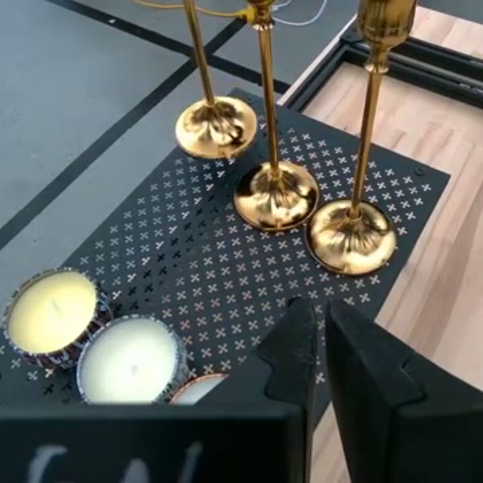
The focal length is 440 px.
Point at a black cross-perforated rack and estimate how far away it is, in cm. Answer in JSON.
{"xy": [188, 267], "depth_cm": 32.1}
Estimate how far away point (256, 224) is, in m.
0.33
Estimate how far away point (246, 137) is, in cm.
34.9
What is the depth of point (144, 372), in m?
0.25
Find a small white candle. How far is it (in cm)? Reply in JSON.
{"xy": [132, 370], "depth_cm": 24.7}
